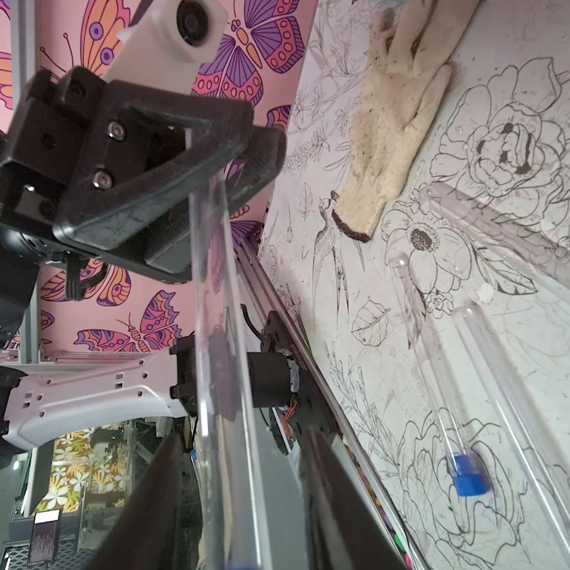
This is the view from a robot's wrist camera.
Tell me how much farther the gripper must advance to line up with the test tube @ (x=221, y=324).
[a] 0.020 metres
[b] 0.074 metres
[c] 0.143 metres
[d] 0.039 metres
a
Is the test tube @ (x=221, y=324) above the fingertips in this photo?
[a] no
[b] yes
b
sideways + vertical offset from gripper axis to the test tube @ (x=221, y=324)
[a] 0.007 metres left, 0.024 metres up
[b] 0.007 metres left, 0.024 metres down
a
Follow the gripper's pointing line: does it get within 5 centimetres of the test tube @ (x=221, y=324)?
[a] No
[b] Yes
b
